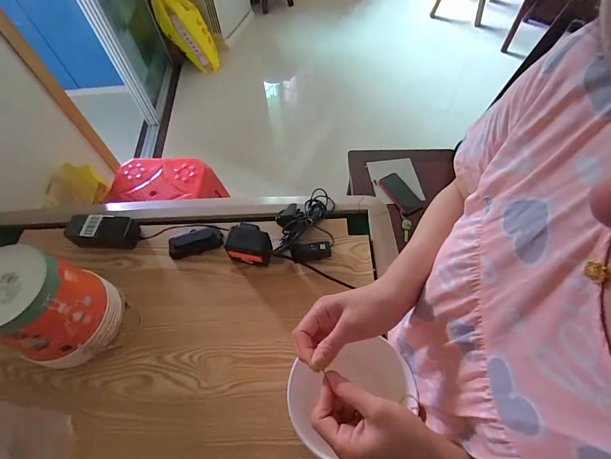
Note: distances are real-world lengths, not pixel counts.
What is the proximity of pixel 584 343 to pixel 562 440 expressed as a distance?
0.216ft

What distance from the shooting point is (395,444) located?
287 mm

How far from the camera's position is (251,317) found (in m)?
0.62

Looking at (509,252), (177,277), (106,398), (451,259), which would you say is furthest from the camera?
(177,277)

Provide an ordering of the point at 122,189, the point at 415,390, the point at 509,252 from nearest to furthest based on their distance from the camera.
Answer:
the point at 509,252 < the point at 415,390 < the point at 122,189

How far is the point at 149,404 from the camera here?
55.3 centimetres

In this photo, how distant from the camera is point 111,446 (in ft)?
1.71

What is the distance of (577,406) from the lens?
0.704 feet

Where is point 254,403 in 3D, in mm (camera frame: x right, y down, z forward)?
(-84, 285, 550)

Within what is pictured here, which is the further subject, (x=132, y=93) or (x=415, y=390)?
(x=132, y=93)

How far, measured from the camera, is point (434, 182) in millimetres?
1154

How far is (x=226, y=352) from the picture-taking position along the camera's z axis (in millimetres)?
593

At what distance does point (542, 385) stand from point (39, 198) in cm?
142.9

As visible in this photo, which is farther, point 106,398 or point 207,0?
point 207,0

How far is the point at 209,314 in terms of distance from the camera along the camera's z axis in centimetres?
63.5

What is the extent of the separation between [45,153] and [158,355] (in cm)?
94.9

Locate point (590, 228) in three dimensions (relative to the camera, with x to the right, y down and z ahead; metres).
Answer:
(0.184, -0.001, 0.216)

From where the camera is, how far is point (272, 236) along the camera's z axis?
0.70 meters

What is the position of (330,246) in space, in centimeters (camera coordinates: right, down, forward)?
(5.1, 3.4, 68.0)

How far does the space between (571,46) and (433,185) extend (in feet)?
3.12

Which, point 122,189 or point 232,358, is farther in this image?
point 122,189

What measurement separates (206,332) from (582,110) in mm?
601

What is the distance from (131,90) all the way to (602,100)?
7.482 feet
